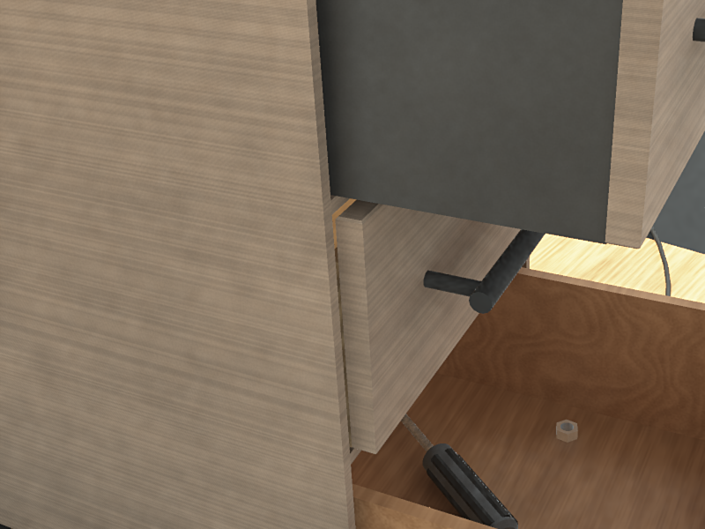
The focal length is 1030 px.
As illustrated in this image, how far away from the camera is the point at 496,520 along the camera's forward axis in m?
0.562

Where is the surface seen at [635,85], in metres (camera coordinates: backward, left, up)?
(-0.323, -0.089, 0.056)

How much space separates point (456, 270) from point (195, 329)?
132 mm

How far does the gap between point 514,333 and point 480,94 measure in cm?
34.0

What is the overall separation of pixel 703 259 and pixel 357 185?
53.5 cm

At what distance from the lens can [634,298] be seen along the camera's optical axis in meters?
0.616

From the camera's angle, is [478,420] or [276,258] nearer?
[276,258]

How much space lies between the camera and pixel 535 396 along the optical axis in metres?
0.687

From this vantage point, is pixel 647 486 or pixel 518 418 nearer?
pixel 647 486

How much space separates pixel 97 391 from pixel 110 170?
0.132 metres

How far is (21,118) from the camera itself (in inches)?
17.62

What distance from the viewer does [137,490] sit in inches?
21.30

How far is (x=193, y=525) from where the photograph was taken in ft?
1.745

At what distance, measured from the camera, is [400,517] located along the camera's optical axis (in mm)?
473

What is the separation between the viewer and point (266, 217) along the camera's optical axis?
0.409 m

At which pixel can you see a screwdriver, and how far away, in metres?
(461, 483), 0.589 metres

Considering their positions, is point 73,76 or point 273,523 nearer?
point 73,76

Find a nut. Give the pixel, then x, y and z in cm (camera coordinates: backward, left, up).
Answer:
(567, 430), at (-65.6, -13.6, -10.5)

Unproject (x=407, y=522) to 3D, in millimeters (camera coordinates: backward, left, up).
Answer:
(-472, -25, -118)
